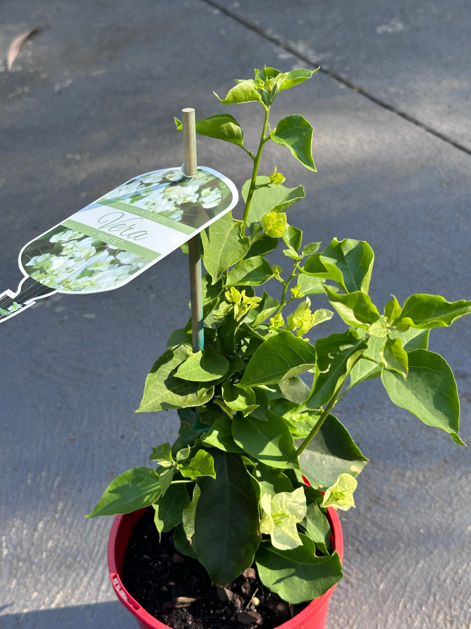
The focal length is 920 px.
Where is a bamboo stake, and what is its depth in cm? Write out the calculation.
Position in the image: (195, 240)
Endpoints: (187, 107), (198, 351)
Span in the image = √((198 - 187)² + (351 - 107)²) = 244 px
Real span ≈ 16.7 cm
Depth = focal length · real span / span in the image = 920 · 16.7 / 244 = 63.0 cm
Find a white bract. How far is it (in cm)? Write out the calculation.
Position in the image: (283, 517)
Endpoints: (280, 550), (286, 491)
Span in the image = √((286 - 280)² + (550 - 491)²) = 59 px
Real span ≈ 4.2 cm
Depth = focal length · real span / span in the image = 920 · 4.2 / 59 = 65.5 cm
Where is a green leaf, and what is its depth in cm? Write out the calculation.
Position in the image: (226, 519)
Endpoints: (223, 584), (230, 453)
Span in the image = √((230 - 223)² + (584 - 453)²) = 131 px
Real span ≈ 9.8 cm
Depth = focal length · real span / span in the image = 920 · 9.8 / 131 = 68.8 cm
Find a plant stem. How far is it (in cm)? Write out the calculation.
Position in the image: (256, 171)
Endpoints: (242, 234), (268, 107)
Span in the image = √((268 - 242)² + (234 - 107)²) = 130 px
Real span ≈ 9.2 cm
Depth = focal length · real span / span in the image = 920 · 9.2 / 130 = 65.1 cm
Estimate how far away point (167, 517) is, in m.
0.709
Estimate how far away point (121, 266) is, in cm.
55.4
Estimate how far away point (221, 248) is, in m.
0.648
